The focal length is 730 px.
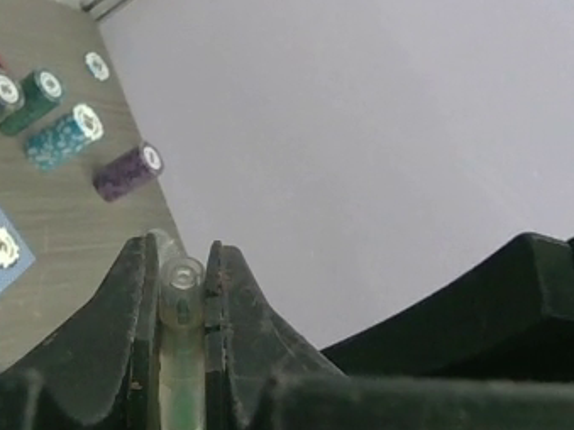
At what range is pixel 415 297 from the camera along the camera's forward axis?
31.68 inches

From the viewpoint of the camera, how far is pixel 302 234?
0.853 metres

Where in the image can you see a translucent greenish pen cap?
(182, 351)

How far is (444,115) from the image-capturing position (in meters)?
0.799

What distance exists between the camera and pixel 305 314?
84.8 centimetres

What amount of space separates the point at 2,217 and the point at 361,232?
1.285 ft

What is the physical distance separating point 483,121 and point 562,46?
104 millimetres

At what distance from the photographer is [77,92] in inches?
32.07

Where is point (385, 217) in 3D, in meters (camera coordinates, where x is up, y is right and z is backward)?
(-0.002, 0.104, -0.820)

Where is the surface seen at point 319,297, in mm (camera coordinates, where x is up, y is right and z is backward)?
(-92, 34, -843)

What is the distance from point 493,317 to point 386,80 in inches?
27.20

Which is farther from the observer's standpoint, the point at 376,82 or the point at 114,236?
the point at 376,82

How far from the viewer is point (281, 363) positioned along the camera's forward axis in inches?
3.46

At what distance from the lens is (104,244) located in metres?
0.733

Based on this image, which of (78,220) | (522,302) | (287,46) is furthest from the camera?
(287,46)

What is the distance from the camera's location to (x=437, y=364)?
0.163 metres

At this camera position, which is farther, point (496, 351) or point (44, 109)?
point (44, 109)

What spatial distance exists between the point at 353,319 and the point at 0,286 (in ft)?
1.303
